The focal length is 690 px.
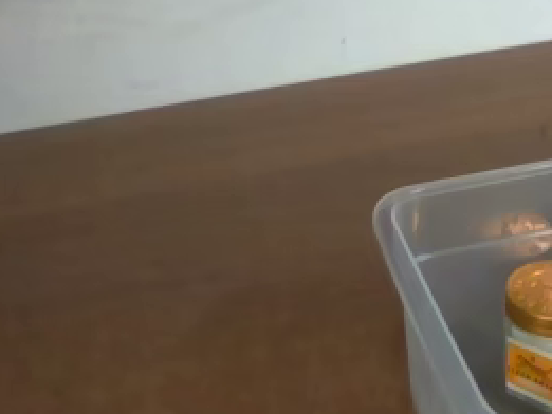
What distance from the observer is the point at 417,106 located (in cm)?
56.6

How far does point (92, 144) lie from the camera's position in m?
0.578

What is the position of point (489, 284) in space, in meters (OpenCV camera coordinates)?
(0.094, 0.034, 0.303)

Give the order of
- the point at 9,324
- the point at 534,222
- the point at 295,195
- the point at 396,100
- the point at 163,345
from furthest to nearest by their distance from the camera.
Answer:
1. the point at 396,100
2. the point at 295,195
3. the point at 9,324
4. the point at 163,345
5. the point at 534,222

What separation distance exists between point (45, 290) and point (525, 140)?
34.5 centimetres

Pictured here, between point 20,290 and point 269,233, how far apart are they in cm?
15.5

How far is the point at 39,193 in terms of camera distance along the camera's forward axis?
519 mm

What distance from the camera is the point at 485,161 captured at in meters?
0.478

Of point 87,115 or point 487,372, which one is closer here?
point 487,372

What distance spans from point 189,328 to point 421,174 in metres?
0.199

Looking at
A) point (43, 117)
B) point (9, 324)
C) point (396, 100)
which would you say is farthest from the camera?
point (43, 117)

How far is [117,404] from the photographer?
0.338 m

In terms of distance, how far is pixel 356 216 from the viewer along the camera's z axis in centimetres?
44.4

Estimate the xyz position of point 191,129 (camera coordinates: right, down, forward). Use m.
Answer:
(-0.071, -0.066, 0.578)

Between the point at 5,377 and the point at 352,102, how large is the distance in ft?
1.146

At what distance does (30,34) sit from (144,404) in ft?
1.214

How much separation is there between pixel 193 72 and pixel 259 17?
0.077 m

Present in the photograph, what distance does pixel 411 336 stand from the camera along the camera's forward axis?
10.47 inches

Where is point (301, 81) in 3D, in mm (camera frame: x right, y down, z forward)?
(24, -118, 635)

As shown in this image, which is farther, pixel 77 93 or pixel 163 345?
pixel 77 93

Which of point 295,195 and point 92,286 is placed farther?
point 295,195

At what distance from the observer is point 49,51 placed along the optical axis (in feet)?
1.929

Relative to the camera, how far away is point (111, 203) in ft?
1.623
